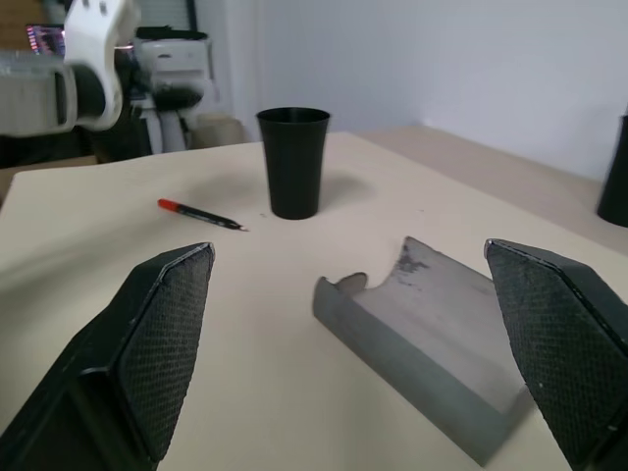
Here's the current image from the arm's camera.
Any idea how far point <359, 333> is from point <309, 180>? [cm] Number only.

21.7

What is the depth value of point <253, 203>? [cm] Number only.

49.4

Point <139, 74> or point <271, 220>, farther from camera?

point <271, 220>

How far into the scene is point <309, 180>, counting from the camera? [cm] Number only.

43.8

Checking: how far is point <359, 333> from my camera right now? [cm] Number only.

26.6

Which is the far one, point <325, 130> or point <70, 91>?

point <325, 130>

